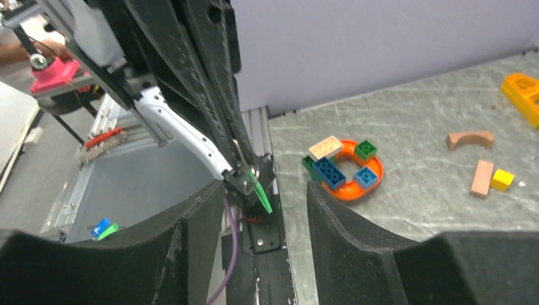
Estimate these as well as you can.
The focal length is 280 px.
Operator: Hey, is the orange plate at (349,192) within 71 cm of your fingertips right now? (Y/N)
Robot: Y
